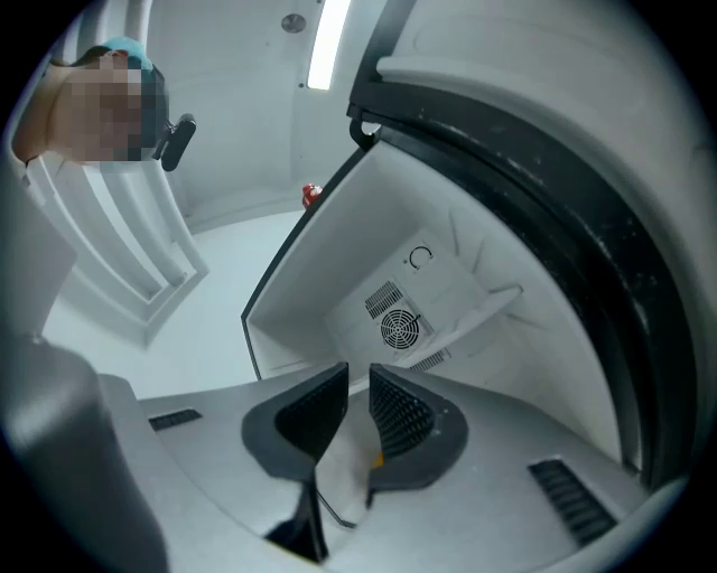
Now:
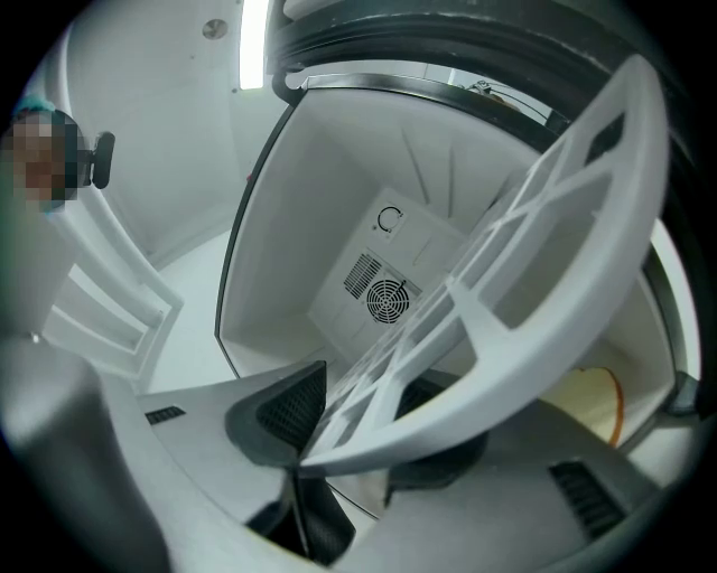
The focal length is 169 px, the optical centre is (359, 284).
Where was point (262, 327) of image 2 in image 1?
[285, 320]
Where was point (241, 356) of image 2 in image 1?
[261, 342]
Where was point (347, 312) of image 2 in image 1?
[361, 328]
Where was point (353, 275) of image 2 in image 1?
[375, 297]
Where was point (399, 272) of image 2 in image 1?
[416, 306]
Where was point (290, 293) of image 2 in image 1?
[317, 298]
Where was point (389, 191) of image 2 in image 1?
[426, 233]
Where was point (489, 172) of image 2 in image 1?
[506, 264]
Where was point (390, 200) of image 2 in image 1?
[425, 241]
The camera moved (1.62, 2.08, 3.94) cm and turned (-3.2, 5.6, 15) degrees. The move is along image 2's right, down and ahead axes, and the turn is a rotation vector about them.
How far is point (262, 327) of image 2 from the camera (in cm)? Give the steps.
In image 1: (285, 320)
Lens distortion: too large to triangulate
Depth by eye ≈ 29.6 cm
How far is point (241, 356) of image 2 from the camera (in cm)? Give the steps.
In image 1: (261, 342)
Lens distortion: too large to triangulate
Depth by eye ≈ 23.7 cm
